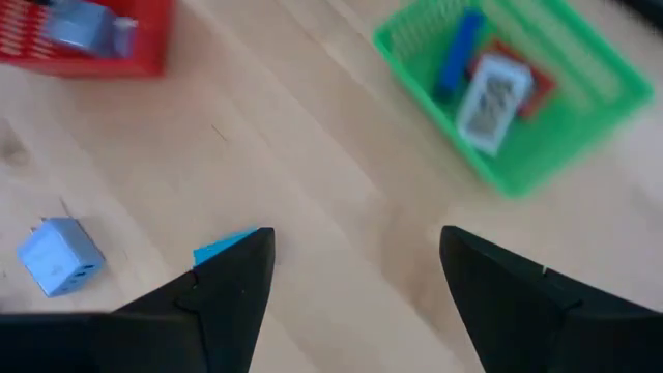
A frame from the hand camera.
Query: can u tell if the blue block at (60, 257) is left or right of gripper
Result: I'm going with left.
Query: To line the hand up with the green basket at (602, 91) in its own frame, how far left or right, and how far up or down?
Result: Move 18.0 cm to the right and 3.5 cm up.
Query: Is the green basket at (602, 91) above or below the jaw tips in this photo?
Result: The green basket at (602, 91) appears above the jaw tips in the photo.
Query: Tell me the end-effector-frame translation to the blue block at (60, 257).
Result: Measured from the fingertips in the tool frame, the blue block at (60, 257) lies 24.7 cm to the left, 10.7 cm down and 15.4 cm forward.
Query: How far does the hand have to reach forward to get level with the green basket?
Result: 14.5 cm from the fingertips.
